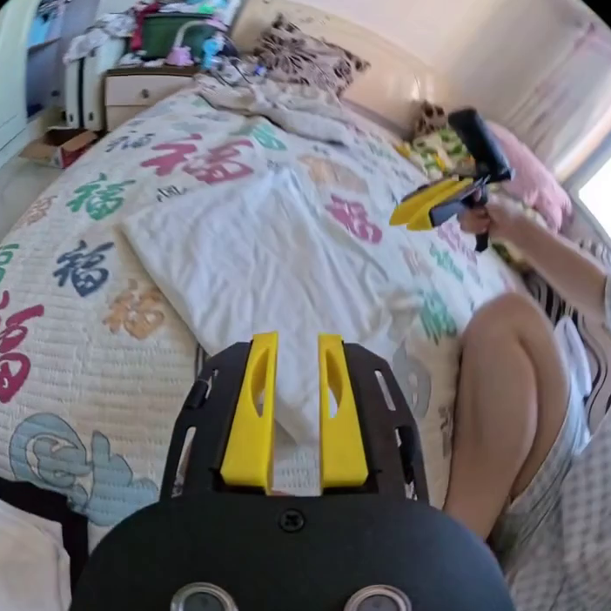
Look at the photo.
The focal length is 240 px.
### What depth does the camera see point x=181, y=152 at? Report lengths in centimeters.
~39.4 centimeters

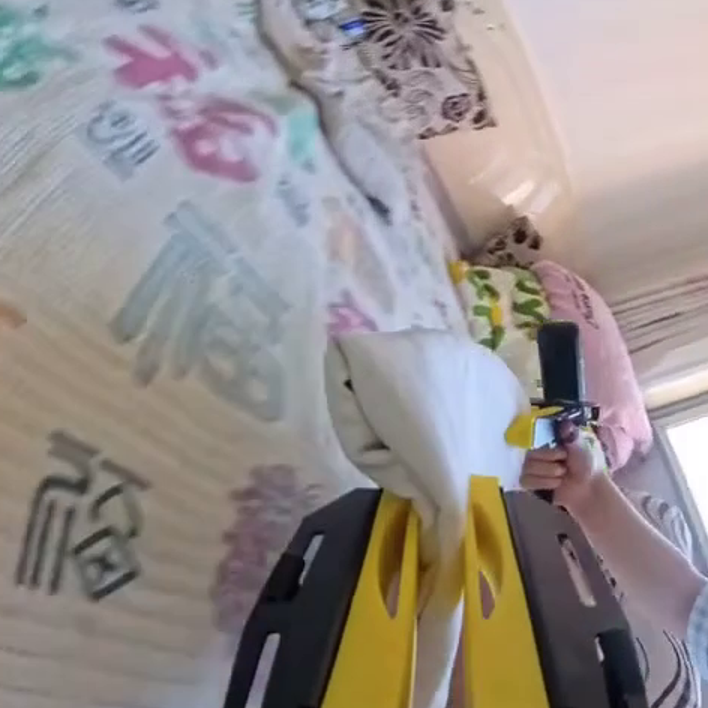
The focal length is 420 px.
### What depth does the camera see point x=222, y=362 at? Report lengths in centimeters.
~27.5 centimeters

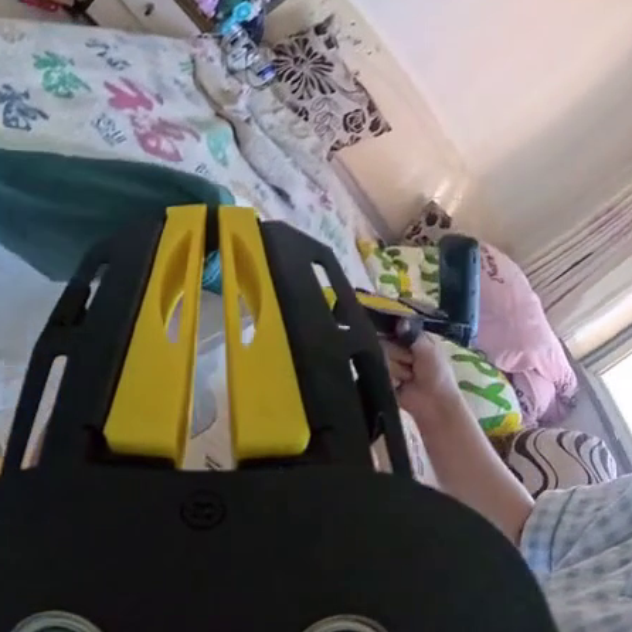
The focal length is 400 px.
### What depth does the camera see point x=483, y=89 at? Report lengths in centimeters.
~189.1 centimeters

